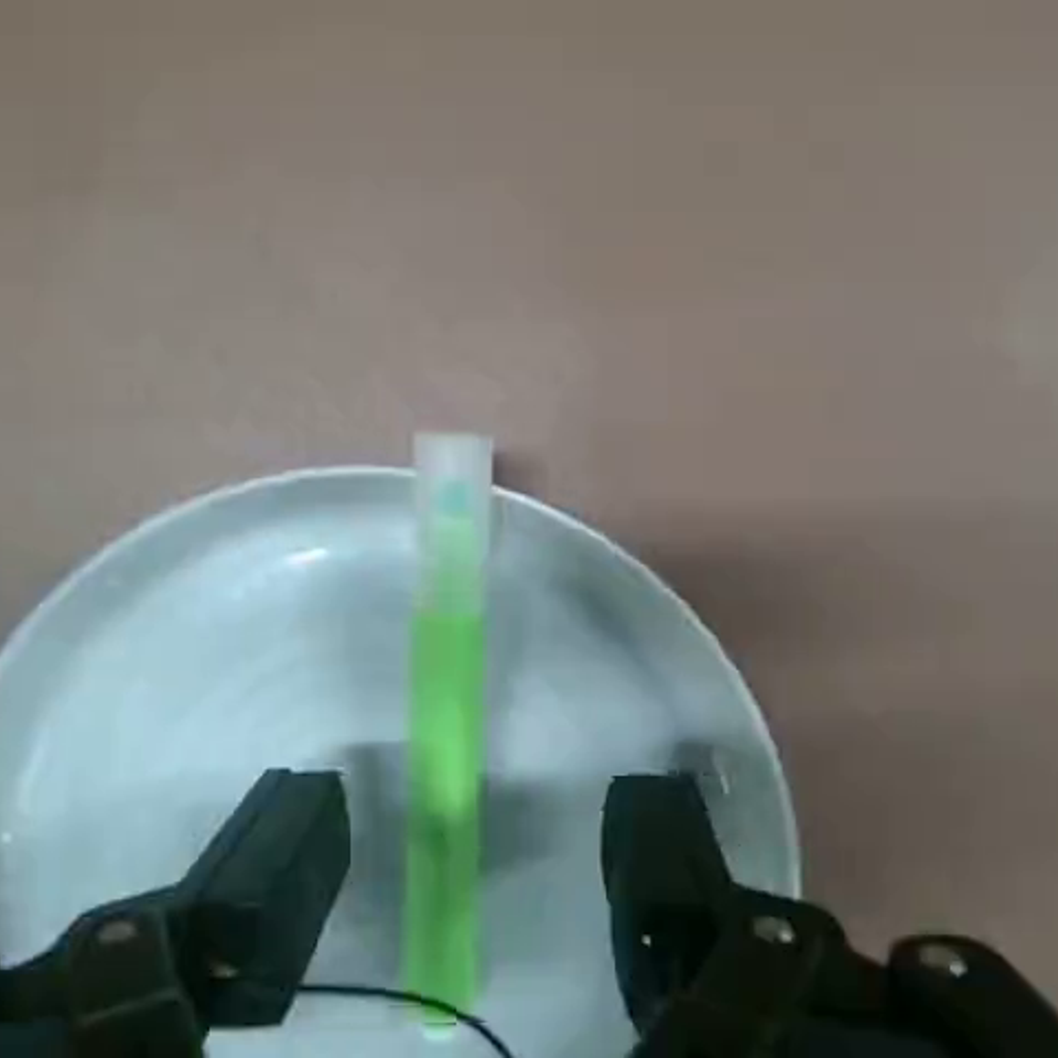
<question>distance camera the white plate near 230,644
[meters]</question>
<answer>0.190 meters</answer>
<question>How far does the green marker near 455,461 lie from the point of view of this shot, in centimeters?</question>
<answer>17.9 centimeters</answer>
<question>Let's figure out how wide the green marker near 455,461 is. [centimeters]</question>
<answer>1.5 centimeters</answer>
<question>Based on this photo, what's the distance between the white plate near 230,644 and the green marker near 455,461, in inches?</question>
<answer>2.6 inches</answer>
